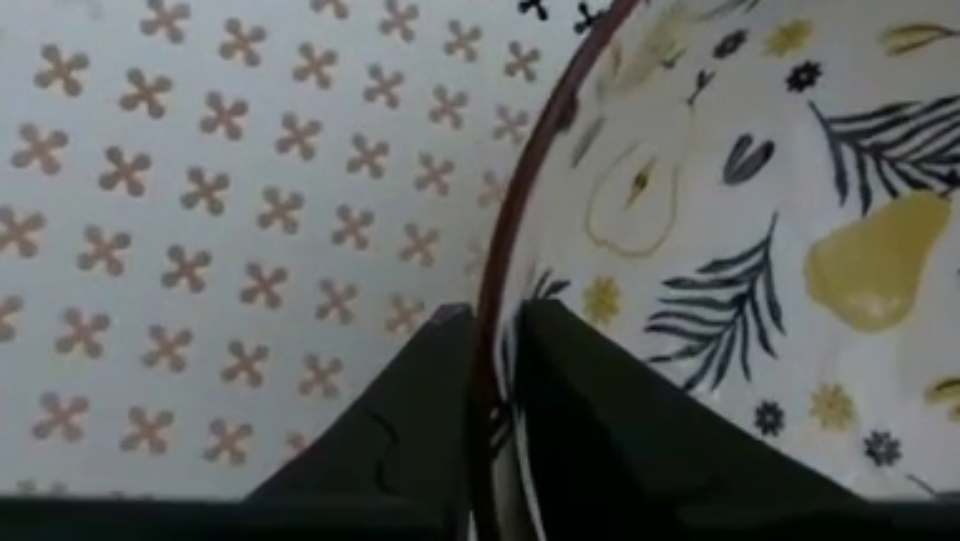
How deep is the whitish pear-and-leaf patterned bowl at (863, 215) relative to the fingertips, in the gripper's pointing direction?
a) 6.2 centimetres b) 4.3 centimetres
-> b) 4.3 centimetres
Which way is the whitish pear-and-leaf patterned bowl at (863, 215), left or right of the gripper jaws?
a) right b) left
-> a) right
